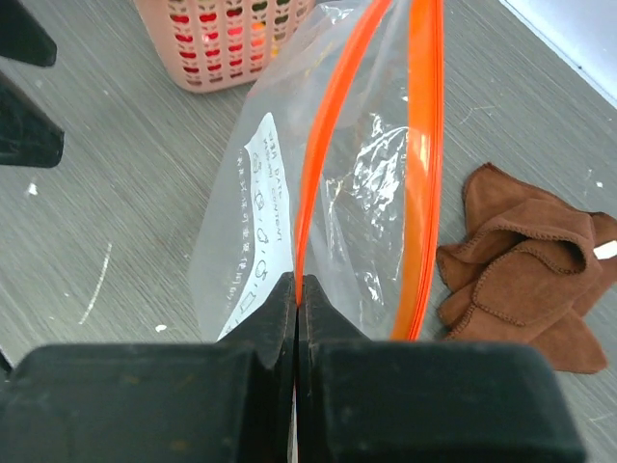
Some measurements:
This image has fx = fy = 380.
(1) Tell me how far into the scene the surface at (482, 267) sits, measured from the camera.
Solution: The camera is 380 mm from the surface at (482, 267).
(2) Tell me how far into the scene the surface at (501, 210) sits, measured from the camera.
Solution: The camera is 418 mm from the surface at (501, 210).
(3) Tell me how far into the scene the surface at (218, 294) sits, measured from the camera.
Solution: The camera is 364 mm from the surface at (218, 294).
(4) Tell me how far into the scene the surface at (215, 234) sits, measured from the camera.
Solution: The camera is 379 mm from the surface at (215, 234).
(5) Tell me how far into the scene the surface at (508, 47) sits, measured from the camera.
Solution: The camera is 489 mm from the surface at (508, 47).
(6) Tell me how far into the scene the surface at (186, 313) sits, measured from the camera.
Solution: The camera is 357 mm from the surface at (186, 313).
